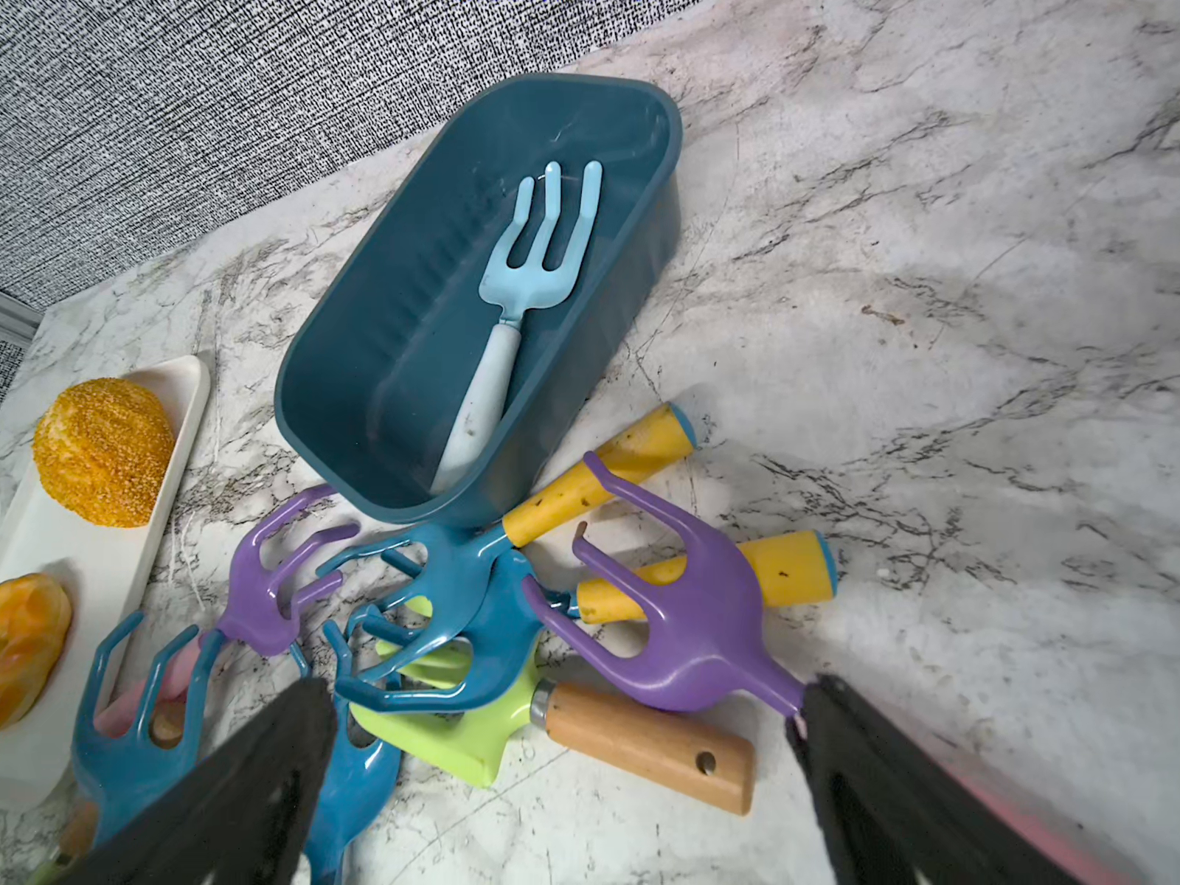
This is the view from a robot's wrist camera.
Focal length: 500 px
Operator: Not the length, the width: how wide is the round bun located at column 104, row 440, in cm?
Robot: 10.3 centimeters.
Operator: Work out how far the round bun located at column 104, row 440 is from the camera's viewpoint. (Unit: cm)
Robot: 36.9 centimeters.
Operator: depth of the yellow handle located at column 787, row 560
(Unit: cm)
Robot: 18.9 centimeters.
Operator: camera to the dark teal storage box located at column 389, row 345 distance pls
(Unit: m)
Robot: 0.328 meters.
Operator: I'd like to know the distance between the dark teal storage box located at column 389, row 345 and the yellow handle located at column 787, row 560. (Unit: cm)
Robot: 26.3 centimeters.
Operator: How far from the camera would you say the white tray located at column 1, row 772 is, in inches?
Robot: 13.6 inches.
